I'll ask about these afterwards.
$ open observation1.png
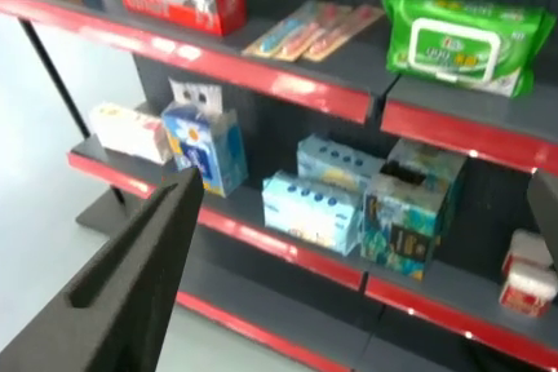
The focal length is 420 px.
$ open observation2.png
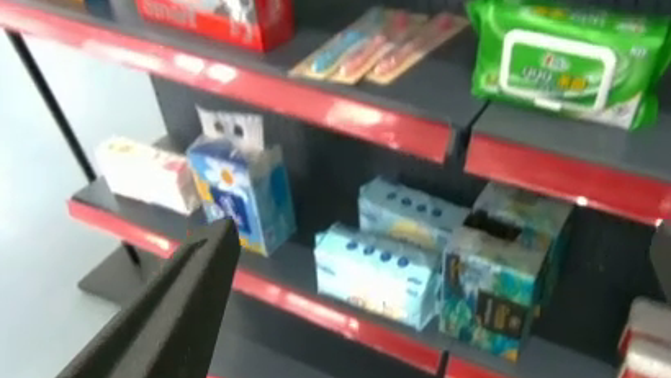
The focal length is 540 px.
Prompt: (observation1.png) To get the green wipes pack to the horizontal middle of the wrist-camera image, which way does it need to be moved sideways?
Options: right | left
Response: left

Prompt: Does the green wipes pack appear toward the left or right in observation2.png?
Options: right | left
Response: right

